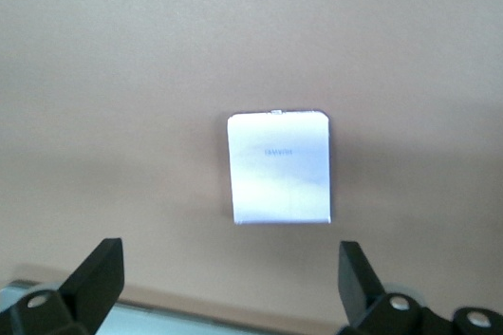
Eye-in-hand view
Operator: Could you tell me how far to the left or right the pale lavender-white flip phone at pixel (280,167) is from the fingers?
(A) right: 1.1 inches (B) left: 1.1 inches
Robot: A
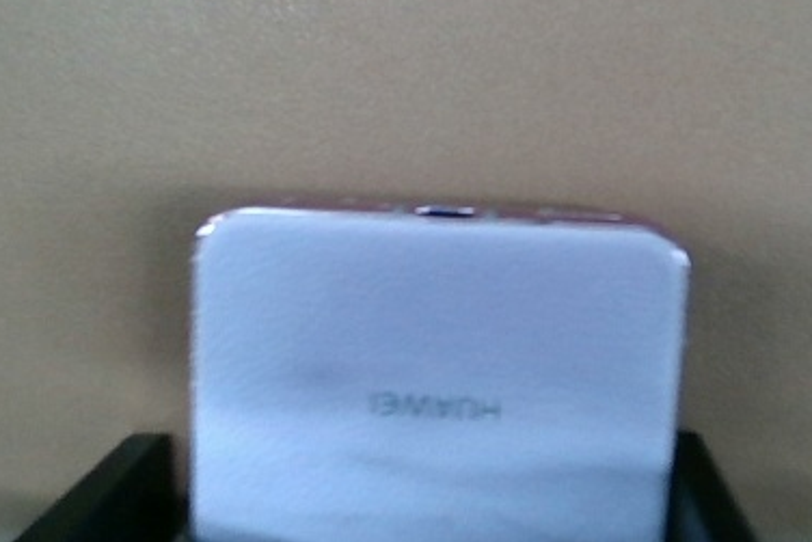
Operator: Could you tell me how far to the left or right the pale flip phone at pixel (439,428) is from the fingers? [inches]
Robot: Right: 0.2 inches.
